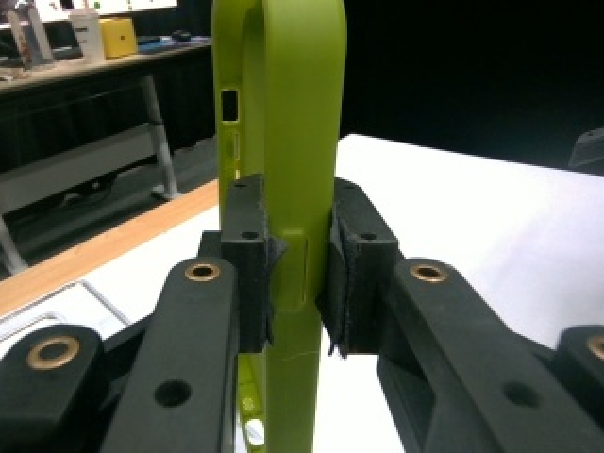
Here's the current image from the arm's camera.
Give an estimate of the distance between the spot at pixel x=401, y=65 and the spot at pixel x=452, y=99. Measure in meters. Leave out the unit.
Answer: 0.178
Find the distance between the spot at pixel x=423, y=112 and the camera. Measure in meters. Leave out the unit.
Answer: 1.077
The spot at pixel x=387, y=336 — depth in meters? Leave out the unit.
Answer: 0.087
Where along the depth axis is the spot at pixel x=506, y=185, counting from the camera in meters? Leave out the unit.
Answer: 0.538
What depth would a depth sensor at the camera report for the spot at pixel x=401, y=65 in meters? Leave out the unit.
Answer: 1.087
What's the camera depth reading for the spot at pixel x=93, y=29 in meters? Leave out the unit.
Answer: 1.140
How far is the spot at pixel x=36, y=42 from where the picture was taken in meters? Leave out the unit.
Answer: 1.123
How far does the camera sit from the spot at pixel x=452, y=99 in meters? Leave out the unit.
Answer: 0.995
